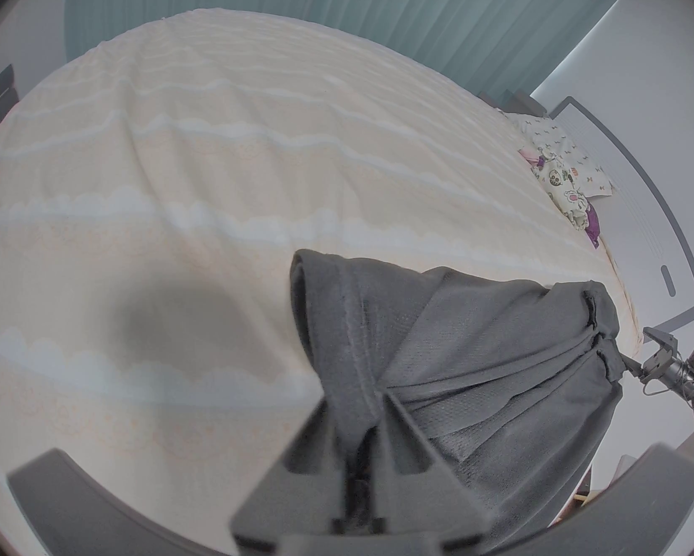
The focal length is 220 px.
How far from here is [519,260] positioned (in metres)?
0.177

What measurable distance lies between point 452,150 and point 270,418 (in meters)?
0.308

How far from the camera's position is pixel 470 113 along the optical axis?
0.461m

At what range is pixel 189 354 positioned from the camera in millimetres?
66

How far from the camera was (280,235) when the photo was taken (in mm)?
97

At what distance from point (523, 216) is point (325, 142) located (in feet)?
0.909

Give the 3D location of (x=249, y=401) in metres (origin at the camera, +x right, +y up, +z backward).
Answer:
(-0.035, -0.043, -0.067)

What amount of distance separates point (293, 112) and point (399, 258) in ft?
0.458

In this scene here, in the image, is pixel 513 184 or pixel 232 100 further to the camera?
pixel 513 184

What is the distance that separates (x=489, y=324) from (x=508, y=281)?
0.159 ft

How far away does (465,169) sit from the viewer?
218mm

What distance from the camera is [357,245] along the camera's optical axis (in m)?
0.109

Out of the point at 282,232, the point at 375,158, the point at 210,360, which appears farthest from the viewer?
the point at 375,158

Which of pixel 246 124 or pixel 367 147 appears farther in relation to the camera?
pixel 367 147

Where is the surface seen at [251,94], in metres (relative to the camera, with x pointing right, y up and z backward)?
(-0.080, 0.149, -0.136)

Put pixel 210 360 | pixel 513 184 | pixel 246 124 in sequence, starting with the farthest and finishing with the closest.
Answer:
pixel 513 184 > pixel 246 124 > pixel 210 360

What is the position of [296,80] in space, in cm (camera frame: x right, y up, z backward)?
(-5.5, 20.6, -17.7)

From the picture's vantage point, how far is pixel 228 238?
0.288ft

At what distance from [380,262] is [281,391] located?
0.080 meters

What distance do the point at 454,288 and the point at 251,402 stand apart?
12.8cm

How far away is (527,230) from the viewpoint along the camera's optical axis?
0.221 metres

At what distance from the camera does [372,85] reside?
248 mm
